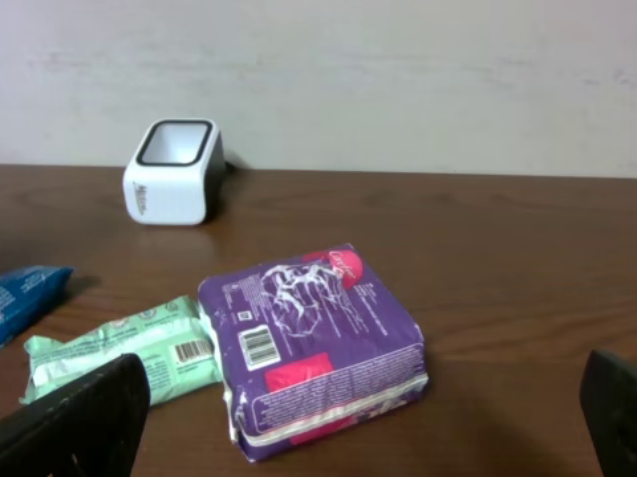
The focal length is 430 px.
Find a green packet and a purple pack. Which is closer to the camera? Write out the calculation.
Green packet: at (163, 333), depth: about 28.5 cm
Purple pack: at (319, 345), depth: about 24.0 cm
Comparison: 24.0 < 28.5
Closer: purple pack
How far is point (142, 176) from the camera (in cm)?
44.1
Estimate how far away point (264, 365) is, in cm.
23.0
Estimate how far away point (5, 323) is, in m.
0.311
